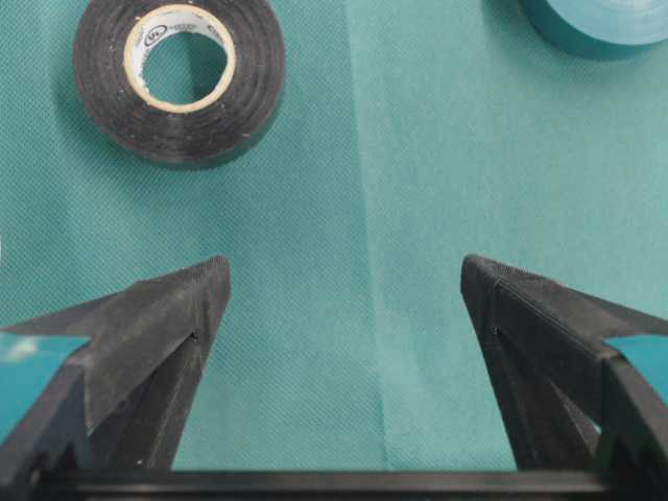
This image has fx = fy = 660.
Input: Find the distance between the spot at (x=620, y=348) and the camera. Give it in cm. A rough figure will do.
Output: 9
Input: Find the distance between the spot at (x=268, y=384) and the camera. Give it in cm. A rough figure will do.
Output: 24
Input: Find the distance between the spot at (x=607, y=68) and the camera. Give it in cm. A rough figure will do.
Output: 25
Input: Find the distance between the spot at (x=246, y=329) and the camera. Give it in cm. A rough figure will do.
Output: 24
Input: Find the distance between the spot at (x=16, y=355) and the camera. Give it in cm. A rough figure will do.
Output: 10
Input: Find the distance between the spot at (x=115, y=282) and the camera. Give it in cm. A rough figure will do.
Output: 23
